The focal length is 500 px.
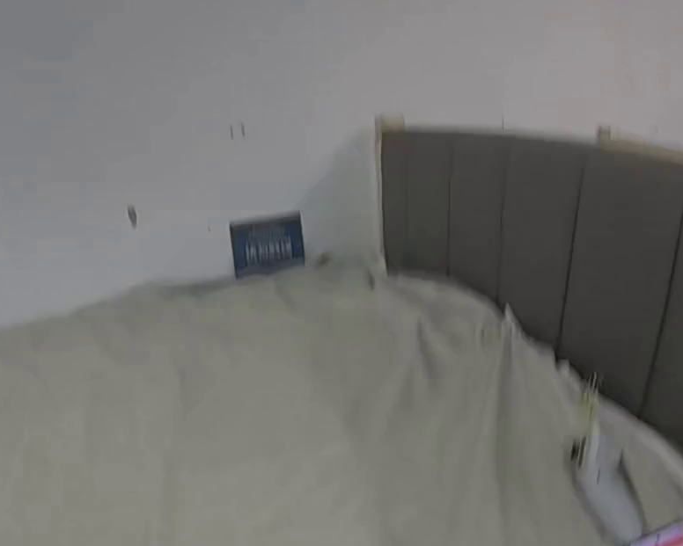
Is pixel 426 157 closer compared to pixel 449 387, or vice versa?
pixel 449 387

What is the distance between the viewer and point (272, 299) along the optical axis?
3.112 feet

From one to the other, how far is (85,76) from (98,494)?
93.3 cm

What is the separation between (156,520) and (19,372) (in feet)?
1.584

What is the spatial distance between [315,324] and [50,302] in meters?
0.697

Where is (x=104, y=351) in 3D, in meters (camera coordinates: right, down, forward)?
(-0.397, 0.124, 0.768)

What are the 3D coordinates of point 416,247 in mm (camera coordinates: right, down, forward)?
(155, -55, 1037)

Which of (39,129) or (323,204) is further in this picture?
(323,204)

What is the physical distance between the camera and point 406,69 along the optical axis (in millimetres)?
1250

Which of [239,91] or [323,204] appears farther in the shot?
[323,204]

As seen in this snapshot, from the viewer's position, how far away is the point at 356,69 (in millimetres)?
1205

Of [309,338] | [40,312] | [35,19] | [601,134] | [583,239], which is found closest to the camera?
[583,239]

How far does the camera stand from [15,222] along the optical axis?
990 mm

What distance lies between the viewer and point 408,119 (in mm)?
1285

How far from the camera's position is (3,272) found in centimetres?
100.1

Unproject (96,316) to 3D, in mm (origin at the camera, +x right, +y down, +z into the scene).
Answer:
(-500, 79, 941)

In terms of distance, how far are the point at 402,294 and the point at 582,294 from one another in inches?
13.47

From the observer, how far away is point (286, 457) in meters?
0.499

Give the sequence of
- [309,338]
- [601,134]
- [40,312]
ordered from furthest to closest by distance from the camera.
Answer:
[601,134] → [40,312] → [309,338]

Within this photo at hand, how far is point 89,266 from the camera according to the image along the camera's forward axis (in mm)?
1081

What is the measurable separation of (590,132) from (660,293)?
4.045 ft

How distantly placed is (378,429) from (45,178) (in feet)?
3.057

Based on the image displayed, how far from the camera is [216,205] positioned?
1.164m
